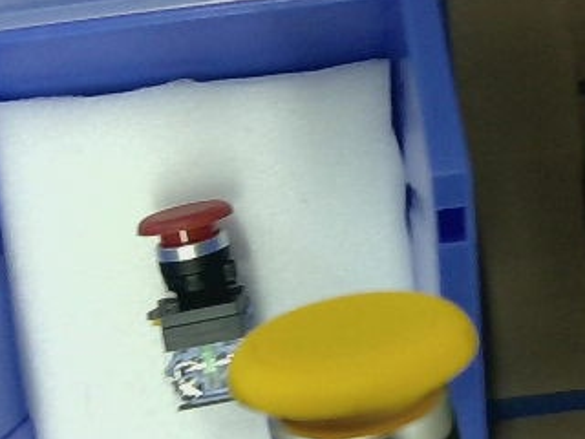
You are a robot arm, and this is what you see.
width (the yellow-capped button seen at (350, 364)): 4.3 centimetres
